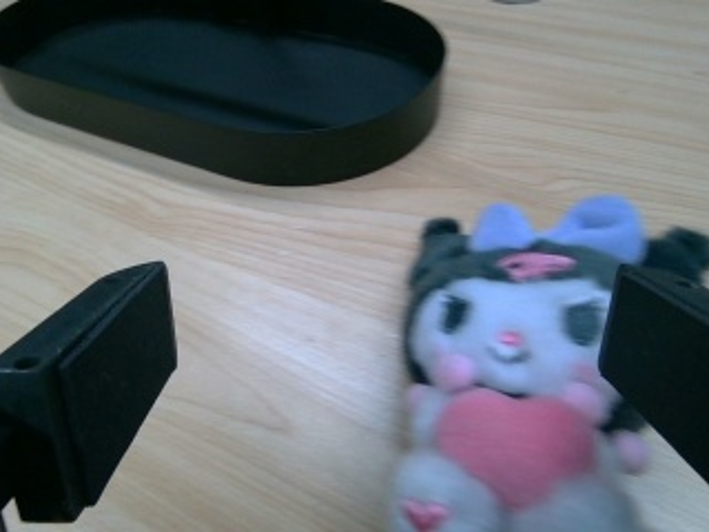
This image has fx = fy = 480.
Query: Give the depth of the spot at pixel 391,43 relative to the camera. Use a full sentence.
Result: Measured from the camera, the spot at pixel 391,43 is 30.3 centimeters away.
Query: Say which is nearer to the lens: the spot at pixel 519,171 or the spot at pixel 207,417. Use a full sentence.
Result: Checking the spot at pixel 519,171 against the spot at pixel 207,417, the one with less depth is the spot at pixel 207,417.
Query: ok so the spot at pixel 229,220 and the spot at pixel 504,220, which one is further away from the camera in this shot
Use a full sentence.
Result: In this photo, of the spot at pixel 229,220 and the spot at pixel 504,220, the more distant one is the spot at pixel 229,220.
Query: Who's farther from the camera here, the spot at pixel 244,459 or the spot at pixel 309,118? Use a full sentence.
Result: Between the spot at pixel 244,459 and the spot at pixel 309,118, the one lying at greater depth is the spot at pixel 309,118.
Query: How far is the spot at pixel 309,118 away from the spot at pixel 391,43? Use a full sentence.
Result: The 3D distance between the spot at pixel 309,118 and the spot at pixel 391,43 comes to 8.5 centimeters.
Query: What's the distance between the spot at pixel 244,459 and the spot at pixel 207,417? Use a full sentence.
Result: The distance of the spot at pixel 244,459 from the spot at pixel 207,417 is about 1.9 centimeters.
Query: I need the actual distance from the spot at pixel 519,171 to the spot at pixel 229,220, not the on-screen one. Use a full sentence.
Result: The vector from the spot at pixel 519,171 to the spot at pixel 229,220 has a length of 13.8 centimeters.
